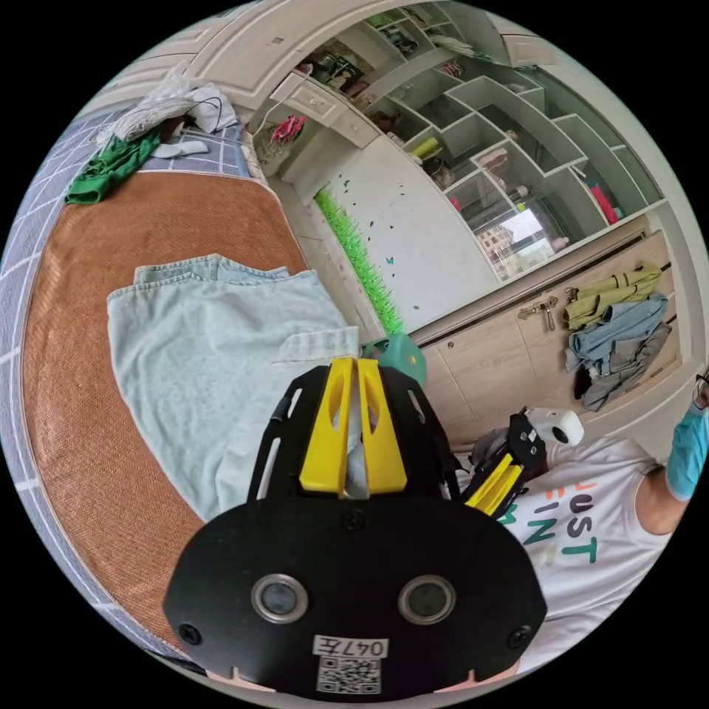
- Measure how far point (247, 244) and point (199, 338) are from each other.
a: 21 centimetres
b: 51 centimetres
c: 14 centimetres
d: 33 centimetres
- d
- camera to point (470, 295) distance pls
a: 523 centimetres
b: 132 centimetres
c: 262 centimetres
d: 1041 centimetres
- b
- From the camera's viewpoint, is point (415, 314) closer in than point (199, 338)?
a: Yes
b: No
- b
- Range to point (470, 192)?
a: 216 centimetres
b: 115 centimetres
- b
